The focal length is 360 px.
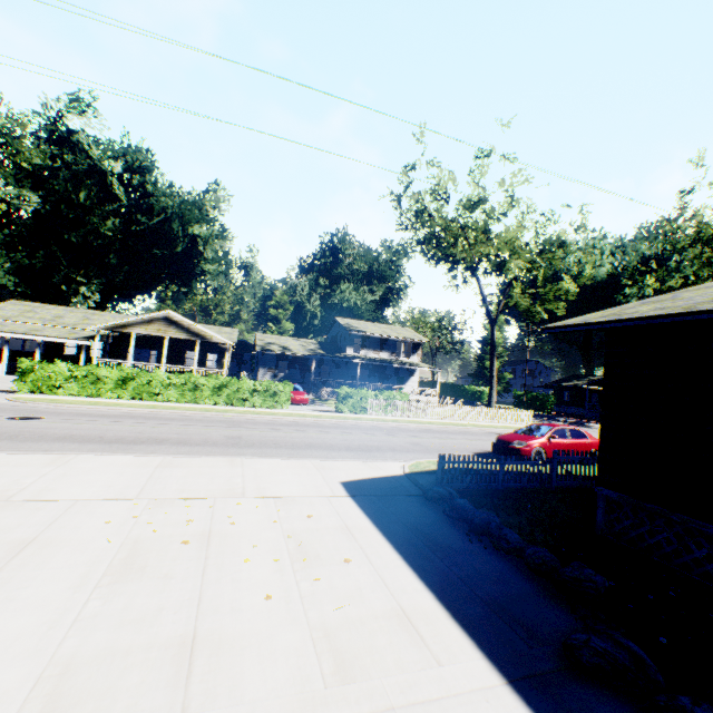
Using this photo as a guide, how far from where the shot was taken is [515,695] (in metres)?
3.53

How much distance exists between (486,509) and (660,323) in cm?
547

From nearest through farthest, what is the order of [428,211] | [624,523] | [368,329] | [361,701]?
[361,701], [624,523], [428,211], [368,329]

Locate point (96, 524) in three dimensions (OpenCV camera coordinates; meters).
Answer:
(-4.44, 2.86, 6.09)

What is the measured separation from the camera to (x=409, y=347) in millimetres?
46688

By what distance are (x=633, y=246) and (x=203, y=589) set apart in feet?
309

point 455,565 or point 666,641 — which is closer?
point 666,641

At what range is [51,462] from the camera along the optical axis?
8812 mm

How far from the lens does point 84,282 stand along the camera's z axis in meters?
54.5

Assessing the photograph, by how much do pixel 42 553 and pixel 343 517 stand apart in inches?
191

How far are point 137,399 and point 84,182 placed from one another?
4700 cm

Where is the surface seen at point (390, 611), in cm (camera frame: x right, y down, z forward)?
(44, 329, 461)

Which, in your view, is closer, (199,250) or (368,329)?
(368,329)

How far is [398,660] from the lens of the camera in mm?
3822

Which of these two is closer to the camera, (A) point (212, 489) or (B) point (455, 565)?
(B) point (455, 565)

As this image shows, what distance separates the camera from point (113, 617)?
13.2ft

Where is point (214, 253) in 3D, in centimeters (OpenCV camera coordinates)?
(-2406, -1745, 6038)

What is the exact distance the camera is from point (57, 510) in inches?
253

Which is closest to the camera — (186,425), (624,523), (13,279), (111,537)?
(111,537)

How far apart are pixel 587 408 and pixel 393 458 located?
48.6m

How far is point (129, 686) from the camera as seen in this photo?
10.5 ft

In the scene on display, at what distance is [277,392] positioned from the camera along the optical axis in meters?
23.8

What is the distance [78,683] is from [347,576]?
10.4ft
